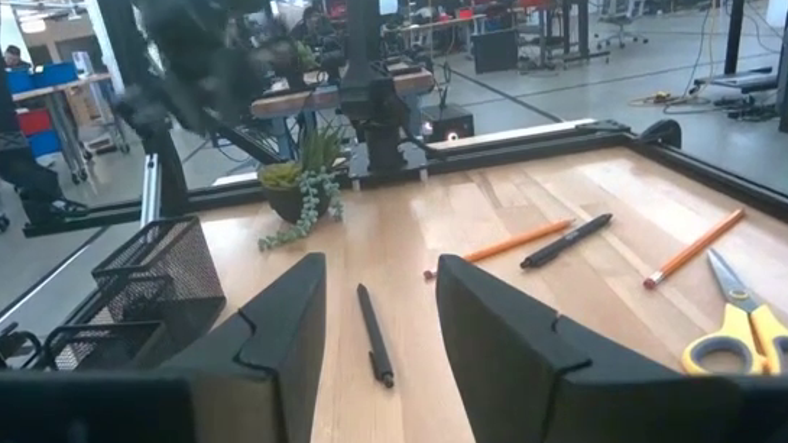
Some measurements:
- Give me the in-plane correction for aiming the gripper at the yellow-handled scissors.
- 10.7 inches right; 5.2 inches down
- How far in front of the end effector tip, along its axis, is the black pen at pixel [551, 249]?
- 12.6 inches
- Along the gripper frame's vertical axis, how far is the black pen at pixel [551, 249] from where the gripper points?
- 5.8 inches down
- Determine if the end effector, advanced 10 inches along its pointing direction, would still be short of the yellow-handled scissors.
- no
